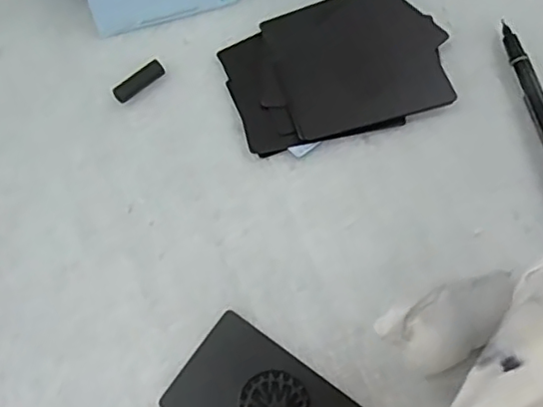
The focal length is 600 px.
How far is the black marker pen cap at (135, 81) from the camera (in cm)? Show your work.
Edge pixels: (115, 98), (161, 64)
Actual span ≈ 3.2 cm
Span in the image = √((161 - 115)² + (98 - 64)²) = 57 px
Depth = focal length · actual span / span in the image = 600 · 3.2 / 57 = 33.7 cm
